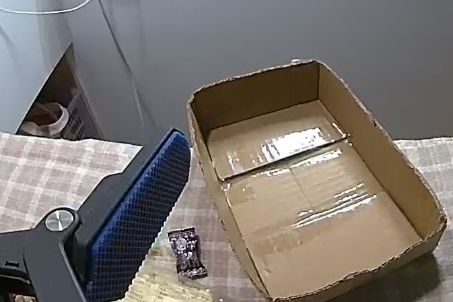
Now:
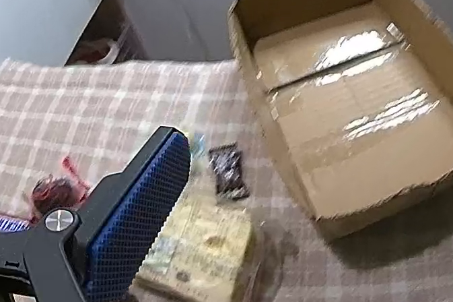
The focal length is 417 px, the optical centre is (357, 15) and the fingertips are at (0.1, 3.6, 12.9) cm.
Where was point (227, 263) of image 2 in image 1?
out of view
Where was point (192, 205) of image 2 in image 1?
[159, 284]
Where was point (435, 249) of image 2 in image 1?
out of view
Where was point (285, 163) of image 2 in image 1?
[240, 247]
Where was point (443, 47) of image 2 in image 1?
[382, 146]
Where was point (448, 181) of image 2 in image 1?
[388, 267]
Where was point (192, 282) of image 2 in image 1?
out of view
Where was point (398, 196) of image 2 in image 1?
[344, 281]
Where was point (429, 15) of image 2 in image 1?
[369, 116]
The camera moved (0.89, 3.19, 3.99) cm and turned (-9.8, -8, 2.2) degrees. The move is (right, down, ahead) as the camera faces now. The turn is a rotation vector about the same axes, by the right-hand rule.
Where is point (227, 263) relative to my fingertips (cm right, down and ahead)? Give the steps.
Same point in image 1: out of view, so can't triangulate
Depth ≈ 23.5 cm
Right of the camera ≈ -8.8 cm
Down from the camera ≈ 16.7 cm
Offset = (right, down, depth) - fingertips = (-8.8, 16.7, 23.5) - (0.1, 3.6, 12.9) = (-8.9, 13.1, 10.6) cm
Between the fingers? no
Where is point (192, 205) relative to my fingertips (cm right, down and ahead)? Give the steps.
Same point in image 1: (159, 284)
Lens distortion: too large to triangulate
Depth ≈ 27.2 cm
Right of the camera ≈ -12.5 cm
Down from the camera ≈ 14.3 cm
Offset = (right, down, depth) - fingertips = (-12.5, 14.3, 27.2) - (0.1, 3.6, 12.9) = (-12.6, 10.7, 14.3) cm
Between the fingers? no
